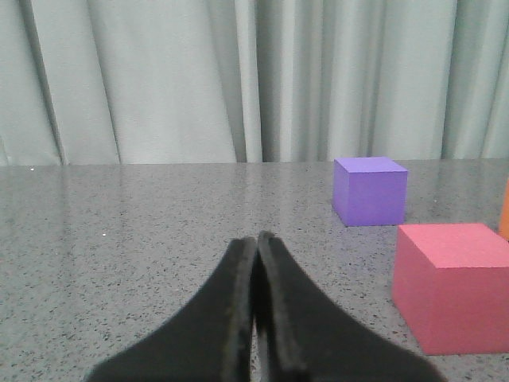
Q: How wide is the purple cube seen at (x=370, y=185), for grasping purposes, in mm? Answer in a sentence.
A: A gripper closing on the purple cube seen at (x=370, y=185) needs an opening of about 79 millimeters.
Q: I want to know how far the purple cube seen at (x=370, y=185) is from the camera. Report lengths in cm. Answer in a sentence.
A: The camera sees the purple cube seen at (x=370, y=185) at a depth of 39.9 centimeters.
